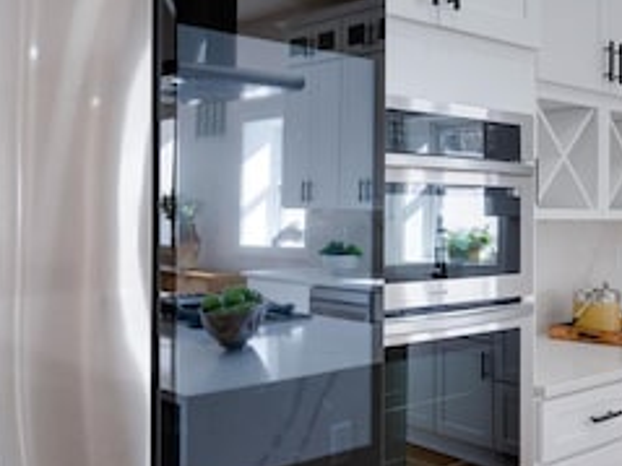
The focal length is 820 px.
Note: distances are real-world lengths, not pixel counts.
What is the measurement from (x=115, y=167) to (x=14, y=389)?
12.9 inches

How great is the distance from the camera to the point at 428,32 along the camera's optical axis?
1.96 m

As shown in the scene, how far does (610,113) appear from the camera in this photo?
296cm

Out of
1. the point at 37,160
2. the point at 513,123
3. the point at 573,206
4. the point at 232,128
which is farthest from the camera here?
the point at 573,206

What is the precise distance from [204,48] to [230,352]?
488mm

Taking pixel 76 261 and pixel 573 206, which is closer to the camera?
pixel 76 261

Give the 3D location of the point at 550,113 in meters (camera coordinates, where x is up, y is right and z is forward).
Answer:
(0.45, 0.91, 2.99)

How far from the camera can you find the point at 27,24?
1132 mm

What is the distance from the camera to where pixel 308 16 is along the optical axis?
4.76ft

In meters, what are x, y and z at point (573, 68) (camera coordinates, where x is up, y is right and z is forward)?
(0.57, 0.92, 2.74)

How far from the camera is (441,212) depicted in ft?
6.35

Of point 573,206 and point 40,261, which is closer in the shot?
point 40,261

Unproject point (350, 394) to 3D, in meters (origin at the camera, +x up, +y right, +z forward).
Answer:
(-0.30, 0.08, 1.52)

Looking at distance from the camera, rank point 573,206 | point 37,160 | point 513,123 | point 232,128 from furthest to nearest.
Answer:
1. point 573,206
2. point 513,123
3. point 232,128
4. point 37,160

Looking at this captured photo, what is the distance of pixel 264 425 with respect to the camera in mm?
1386

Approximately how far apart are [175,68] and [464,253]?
97 centimetres

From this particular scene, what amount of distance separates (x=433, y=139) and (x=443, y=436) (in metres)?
0.71

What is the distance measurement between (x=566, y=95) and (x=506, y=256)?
3.05 ft

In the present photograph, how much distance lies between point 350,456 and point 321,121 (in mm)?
619

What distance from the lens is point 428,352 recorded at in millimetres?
1900

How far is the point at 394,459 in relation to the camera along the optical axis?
1817mm

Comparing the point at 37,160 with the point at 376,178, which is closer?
the point at 37,160

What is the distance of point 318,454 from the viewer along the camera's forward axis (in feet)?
4.80
